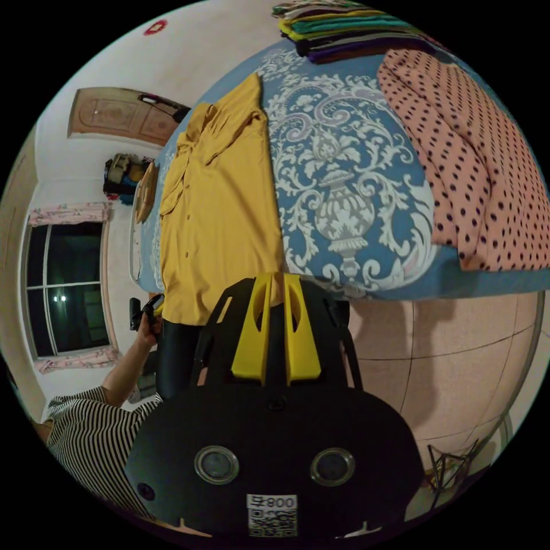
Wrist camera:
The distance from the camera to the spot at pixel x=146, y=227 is 109.4 cm.
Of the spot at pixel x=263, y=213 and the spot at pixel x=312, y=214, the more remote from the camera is the spot at pixel x=263, y=213.
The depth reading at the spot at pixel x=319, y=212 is 24.6 cm.
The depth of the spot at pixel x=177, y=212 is 58.4 cm.
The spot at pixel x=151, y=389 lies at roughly 233.3 cm from the camera.
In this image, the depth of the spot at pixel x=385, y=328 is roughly 79.2 cm.
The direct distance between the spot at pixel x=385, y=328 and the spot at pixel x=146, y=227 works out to 195.7 cm.
